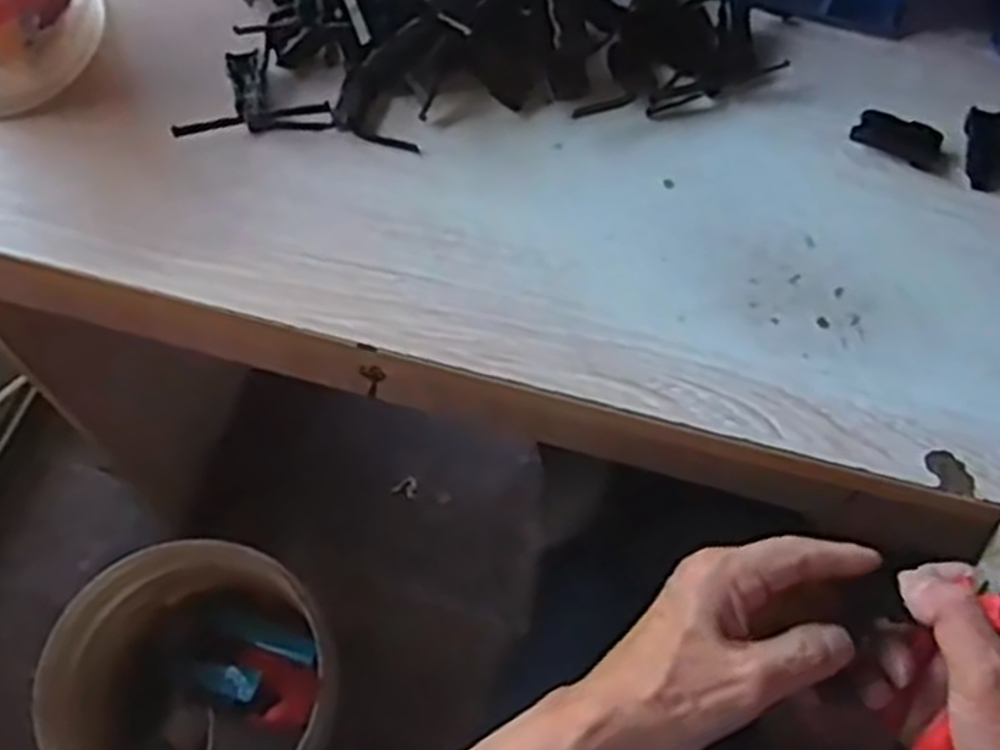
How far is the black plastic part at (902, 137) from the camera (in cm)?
58.3
